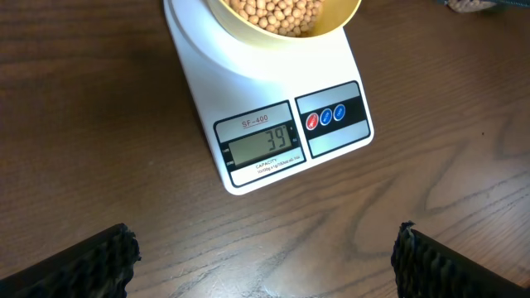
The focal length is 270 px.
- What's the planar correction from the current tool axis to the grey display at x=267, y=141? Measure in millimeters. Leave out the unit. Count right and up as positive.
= (+1, -20)
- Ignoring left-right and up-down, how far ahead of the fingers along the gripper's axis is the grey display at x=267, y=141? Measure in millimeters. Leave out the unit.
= 132
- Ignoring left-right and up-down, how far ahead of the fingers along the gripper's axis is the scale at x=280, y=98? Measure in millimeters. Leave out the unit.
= 150
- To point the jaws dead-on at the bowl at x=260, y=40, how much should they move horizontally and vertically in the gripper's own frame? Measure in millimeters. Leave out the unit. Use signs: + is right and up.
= (-4, +59)
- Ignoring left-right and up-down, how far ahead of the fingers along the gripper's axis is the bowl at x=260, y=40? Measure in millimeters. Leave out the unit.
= 117
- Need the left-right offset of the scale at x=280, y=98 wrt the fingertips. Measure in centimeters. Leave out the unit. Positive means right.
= +1.1
